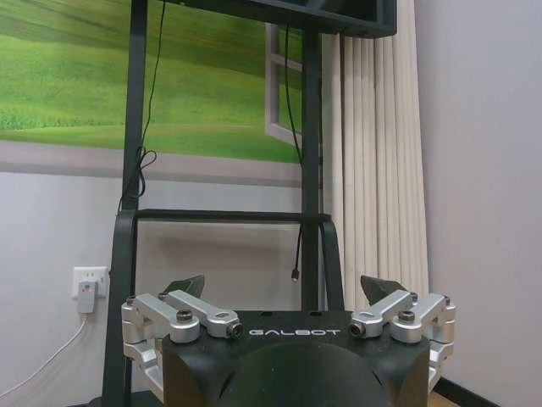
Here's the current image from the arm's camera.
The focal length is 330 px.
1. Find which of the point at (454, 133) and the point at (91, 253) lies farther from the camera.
point at (454, 133)
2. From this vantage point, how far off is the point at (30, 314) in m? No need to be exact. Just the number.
0.86
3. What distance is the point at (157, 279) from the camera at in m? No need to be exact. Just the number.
0.97
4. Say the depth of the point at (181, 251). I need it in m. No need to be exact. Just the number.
1.00
